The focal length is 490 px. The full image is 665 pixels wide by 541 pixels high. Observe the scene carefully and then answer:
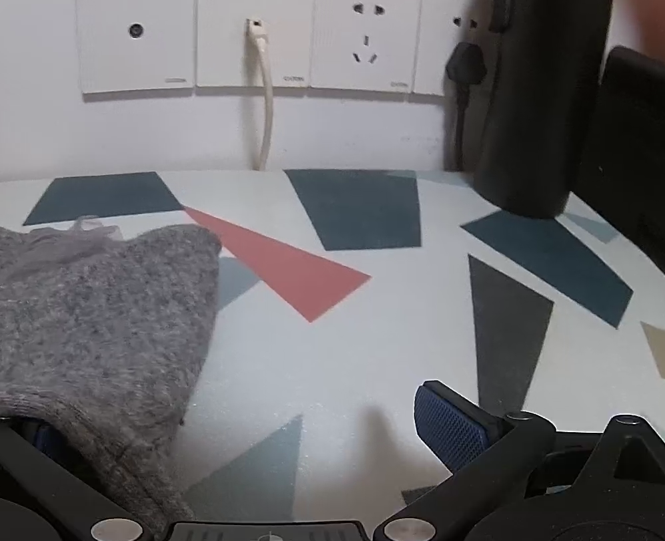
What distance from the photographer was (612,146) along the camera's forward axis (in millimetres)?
383

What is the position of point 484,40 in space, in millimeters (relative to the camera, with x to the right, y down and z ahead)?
(131, -187, 370)

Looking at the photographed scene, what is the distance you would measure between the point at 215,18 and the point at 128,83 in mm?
78

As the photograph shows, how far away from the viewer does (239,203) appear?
32.6 centimetres

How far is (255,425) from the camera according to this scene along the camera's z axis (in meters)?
0.181

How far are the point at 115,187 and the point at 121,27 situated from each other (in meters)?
0.117

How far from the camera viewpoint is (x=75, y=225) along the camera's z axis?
27.6 cm

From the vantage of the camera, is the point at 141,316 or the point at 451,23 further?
the point at 451,23

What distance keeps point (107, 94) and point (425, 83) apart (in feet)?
0.811

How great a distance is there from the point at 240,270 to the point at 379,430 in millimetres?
119

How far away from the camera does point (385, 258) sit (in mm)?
289

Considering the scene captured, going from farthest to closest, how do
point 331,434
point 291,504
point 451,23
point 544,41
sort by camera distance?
point 451,23
point 544,41
point 331,434
point 291,504

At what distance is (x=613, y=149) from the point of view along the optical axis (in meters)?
0.384

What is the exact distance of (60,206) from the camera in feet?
0.980

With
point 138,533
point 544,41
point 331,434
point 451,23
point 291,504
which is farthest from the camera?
point 451,23

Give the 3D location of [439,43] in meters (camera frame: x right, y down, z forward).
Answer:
(0.090, -0.179, 0.366)

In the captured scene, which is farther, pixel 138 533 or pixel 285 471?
pixel 285 471

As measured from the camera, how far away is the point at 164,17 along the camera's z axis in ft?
0.997

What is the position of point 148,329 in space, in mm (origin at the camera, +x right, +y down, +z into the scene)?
(-61, 20, 159)

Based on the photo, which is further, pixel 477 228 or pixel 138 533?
pixel 477 228

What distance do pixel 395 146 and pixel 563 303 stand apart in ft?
0.653

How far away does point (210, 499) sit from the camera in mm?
151

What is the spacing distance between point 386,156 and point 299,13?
138 millimetres
